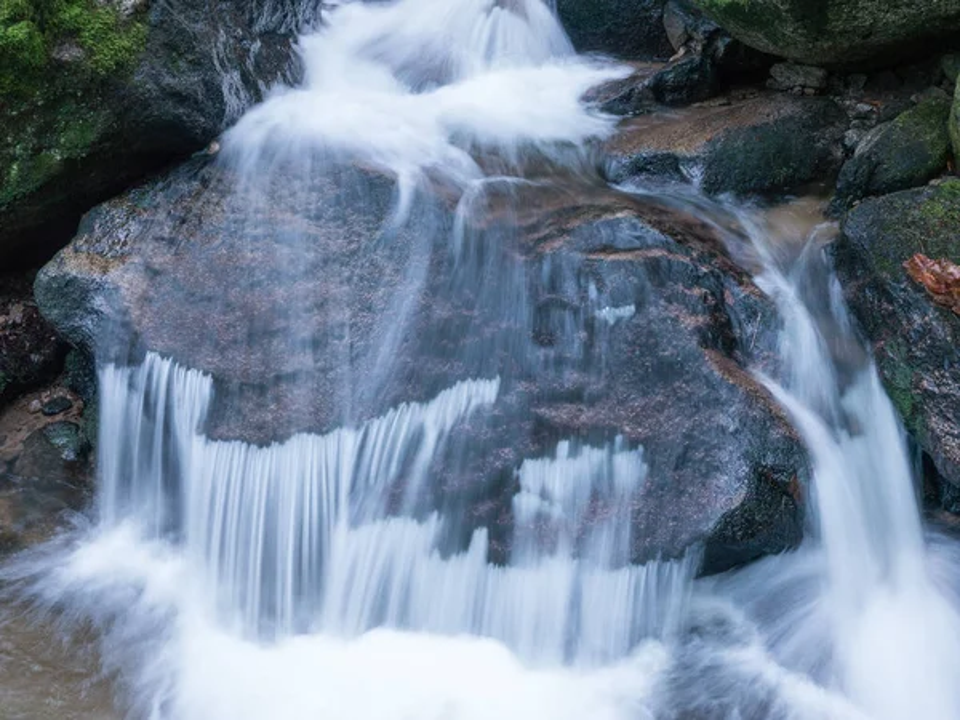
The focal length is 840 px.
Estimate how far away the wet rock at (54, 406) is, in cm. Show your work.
Opposite edges: (40, 409), (72, 400)
Real size ≈ 23.0 cm
Apparent size = √((72 − 40)² + (409 − 400)²) = 33 px
Distance from the camera = focal length × real size / apparent size = 840 × 23.0 / 33 = 585.5 cm
